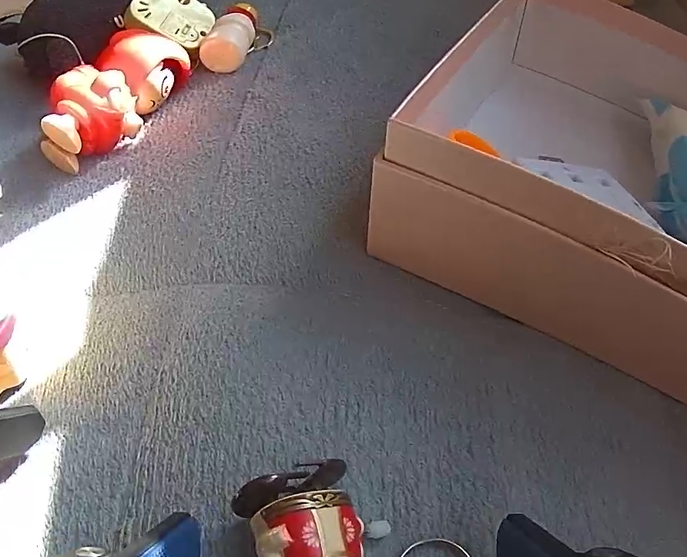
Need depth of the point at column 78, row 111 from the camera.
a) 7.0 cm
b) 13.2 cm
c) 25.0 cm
c
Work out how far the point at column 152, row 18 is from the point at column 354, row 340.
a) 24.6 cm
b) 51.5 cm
a
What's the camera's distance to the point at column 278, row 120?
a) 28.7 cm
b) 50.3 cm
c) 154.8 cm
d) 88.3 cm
a
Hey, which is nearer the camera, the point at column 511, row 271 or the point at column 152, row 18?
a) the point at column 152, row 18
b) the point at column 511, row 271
b
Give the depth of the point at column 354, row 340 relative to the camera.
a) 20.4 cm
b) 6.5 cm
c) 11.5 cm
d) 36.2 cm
a
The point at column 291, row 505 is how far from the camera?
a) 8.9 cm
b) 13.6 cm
b
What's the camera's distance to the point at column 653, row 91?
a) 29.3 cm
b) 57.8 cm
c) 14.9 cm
a
